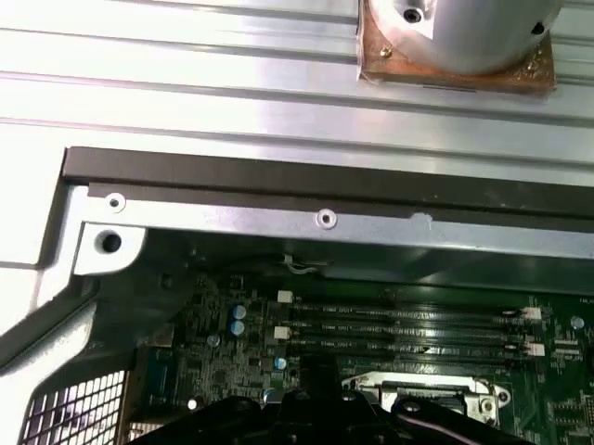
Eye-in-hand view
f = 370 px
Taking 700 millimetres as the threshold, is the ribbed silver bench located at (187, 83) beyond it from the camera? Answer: nope
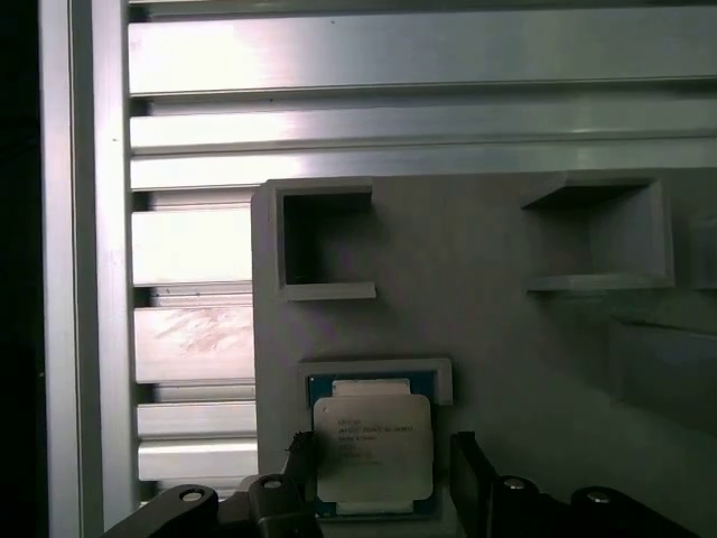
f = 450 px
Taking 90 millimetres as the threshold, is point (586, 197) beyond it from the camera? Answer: yep
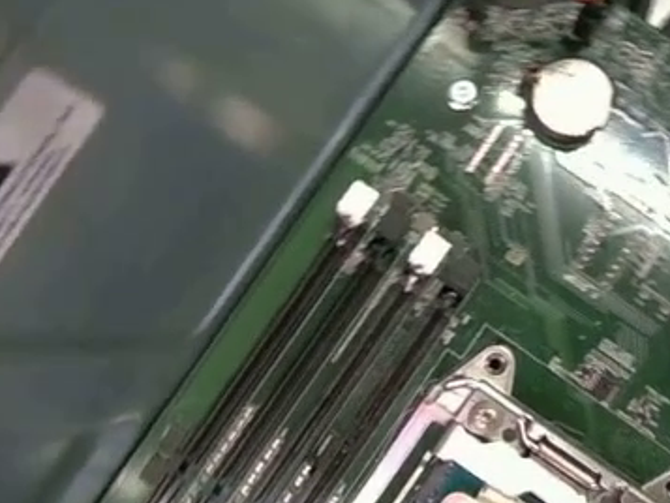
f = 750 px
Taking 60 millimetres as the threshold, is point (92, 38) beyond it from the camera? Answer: yep
